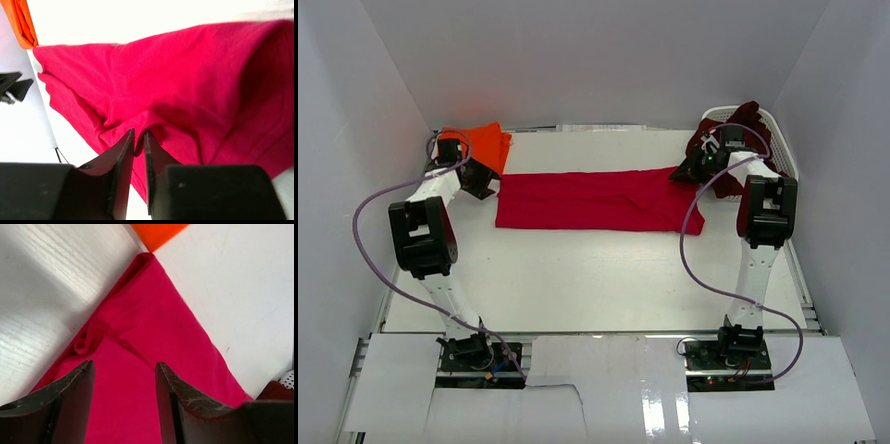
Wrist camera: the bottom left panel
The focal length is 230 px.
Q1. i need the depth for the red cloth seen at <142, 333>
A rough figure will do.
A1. 22 cm.

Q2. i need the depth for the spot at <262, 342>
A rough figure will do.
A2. 46 cm.

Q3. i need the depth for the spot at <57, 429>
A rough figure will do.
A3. 8 cm.

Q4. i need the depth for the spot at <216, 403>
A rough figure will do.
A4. 8 cm.

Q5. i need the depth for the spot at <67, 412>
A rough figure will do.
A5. 9 cm.

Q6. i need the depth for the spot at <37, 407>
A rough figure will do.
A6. 7 cm.

